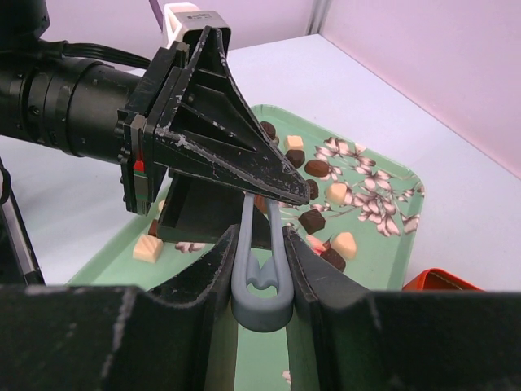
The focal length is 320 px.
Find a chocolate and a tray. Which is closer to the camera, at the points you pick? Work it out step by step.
Chocolate: at (312, 220), depth: about 40.3 cm
Tray: at (386, 189), depth: about 48.2 cm
Compare the depths: 40.3 < 48.2
Closer: chocolate
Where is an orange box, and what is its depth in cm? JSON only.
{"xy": [433, 278], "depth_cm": 34.7}
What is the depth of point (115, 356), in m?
0.03
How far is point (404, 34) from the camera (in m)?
0.65
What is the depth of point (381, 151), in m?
0.54
